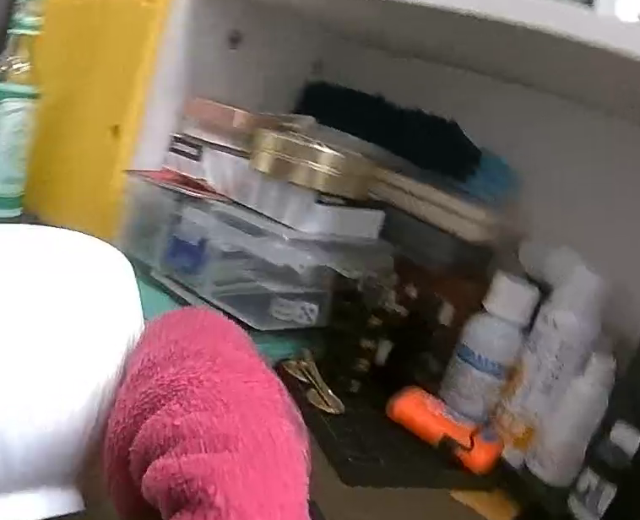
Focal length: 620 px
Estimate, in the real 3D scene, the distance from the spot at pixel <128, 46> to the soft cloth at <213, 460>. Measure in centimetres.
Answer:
Roughly 41.0 centimeters.
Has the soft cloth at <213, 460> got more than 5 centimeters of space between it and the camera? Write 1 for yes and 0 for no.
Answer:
1
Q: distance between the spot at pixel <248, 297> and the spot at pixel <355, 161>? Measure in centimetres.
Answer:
Best guess: 10.0 centimeters.
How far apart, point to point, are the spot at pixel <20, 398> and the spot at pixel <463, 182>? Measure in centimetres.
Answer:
About 35.8 centimeters apart.
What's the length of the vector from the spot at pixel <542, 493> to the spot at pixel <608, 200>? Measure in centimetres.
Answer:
Just about 20.4 centimeters.
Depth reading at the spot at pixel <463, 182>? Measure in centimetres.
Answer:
The spot at pixel <463, 182> sits about 43.5 centimeters away.
